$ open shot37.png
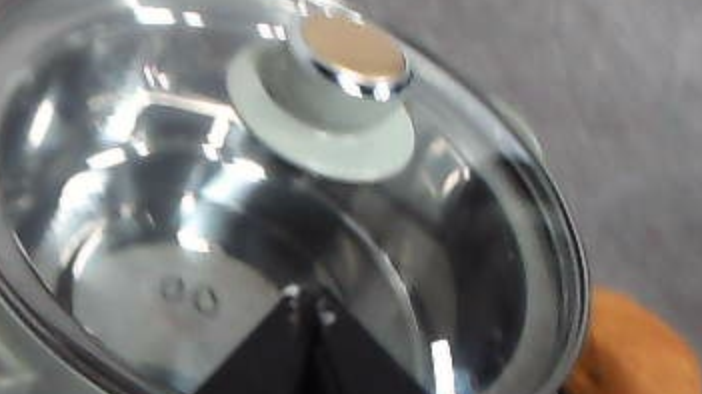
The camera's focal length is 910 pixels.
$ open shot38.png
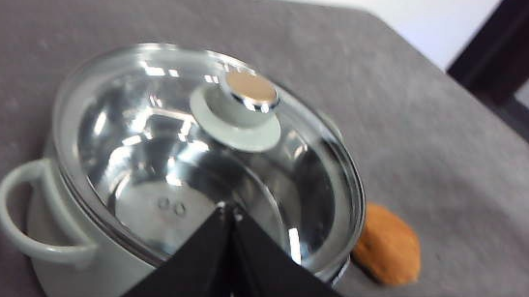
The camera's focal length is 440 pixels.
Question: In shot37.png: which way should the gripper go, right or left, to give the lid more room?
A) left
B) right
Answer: B

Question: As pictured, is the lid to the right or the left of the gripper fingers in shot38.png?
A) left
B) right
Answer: A

